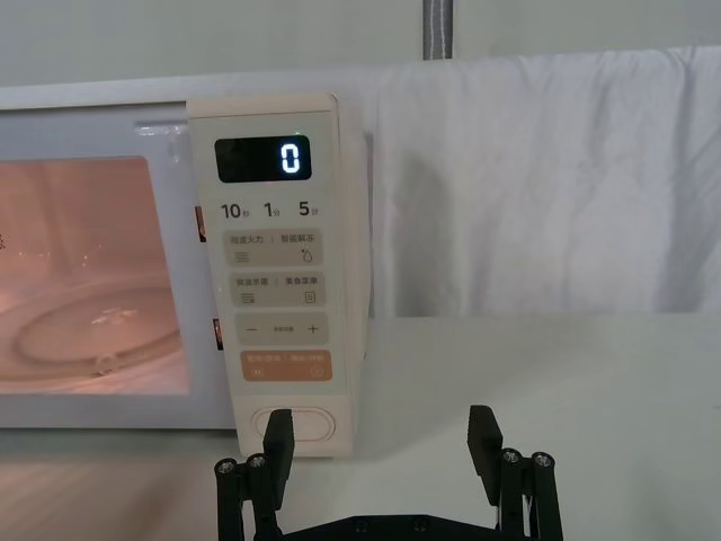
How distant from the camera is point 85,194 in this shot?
562 mm

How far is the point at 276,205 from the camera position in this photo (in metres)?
0.25

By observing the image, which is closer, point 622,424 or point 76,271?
point 622,424

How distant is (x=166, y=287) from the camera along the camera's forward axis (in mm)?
280

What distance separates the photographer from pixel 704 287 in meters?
0.60

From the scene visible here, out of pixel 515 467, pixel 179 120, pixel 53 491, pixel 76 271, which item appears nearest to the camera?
pixel 515 467

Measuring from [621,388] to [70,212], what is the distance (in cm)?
65.8

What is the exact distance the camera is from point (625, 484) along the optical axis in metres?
0.30

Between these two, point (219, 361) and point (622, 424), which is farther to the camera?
point (622, 424)

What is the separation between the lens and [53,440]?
355 mm

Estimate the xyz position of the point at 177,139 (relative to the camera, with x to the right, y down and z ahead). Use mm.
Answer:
(-100, -74, 243)

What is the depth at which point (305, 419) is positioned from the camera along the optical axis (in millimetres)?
303

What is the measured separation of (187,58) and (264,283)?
0.66m

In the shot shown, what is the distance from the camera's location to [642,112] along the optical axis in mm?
540

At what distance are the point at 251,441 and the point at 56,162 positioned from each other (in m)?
0.22

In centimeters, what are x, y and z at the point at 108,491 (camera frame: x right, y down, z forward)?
(-17.5, 15.3, 30.6)

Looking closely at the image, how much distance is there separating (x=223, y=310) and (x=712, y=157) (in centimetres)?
61.5

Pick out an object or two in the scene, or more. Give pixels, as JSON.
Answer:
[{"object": "oval button", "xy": [301, 425]}]
